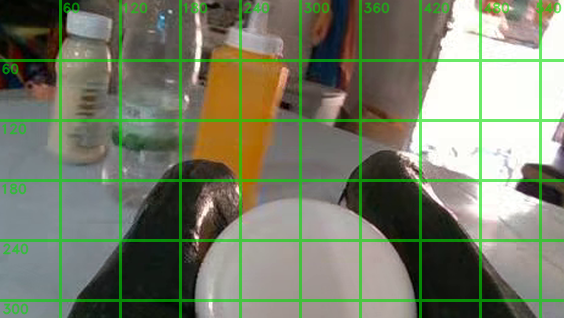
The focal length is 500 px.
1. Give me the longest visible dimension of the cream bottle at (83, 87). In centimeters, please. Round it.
Around 13 cm.
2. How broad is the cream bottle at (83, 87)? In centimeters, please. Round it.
Around 4 cm.
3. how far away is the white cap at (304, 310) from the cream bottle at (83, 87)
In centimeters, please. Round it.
Around 40 cm.
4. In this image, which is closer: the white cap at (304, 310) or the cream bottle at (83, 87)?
The white cap.
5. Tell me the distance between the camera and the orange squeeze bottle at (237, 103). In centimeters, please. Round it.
Around 32 cm.
